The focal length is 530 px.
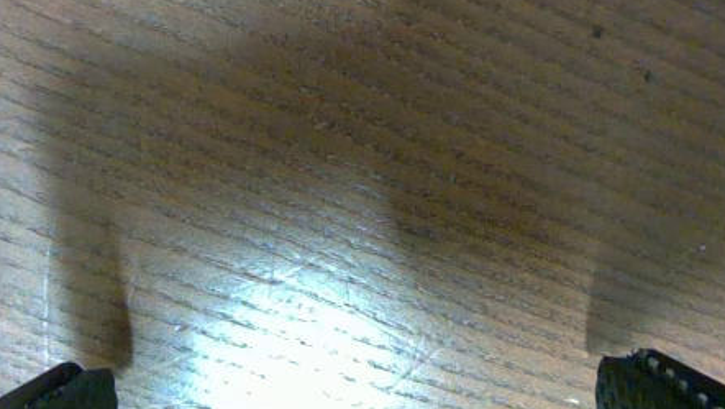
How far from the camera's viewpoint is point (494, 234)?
97mm

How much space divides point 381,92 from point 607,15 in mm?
39

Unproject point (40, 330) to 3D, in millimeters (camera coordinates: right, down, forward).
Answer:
(-60, 23, 98)

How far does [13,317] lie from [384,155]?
0.074 metres

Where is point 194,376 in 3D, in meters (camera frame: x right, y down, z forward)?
(-0.032, 0.033, 0.102)

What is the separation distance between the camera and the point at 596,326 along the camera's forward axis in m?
0.104

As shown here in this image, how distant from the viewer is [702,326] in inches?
4.17

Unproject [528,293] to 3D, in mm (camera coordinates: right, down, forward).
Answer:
(32, 17, 101)

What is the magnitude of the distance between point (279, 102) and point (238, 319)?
4.1 cm

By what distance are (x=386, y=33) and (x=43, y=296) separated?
3.02 inches

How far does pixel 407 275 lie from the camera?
3.88 inches

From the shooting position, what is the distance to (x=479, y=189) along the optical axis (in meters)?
0.094

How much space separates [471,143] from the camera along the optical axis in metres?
0.092

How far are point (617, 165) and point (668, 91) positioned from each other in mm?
15

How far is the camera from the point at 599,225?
0.098 meters

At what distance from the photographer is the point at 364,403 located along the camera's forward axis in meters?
0.106

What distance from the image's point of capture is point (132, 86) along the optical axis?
0.281ft
